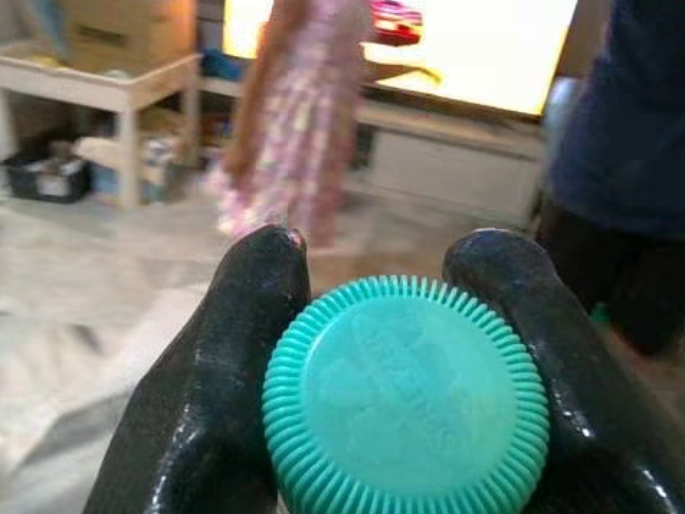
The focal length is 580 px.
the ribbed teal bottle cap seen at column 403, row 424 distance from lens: 0.063m.
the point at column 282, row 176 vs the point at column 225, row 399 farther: The point at column 282, row 176.
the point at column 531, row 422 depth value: 0.064m.
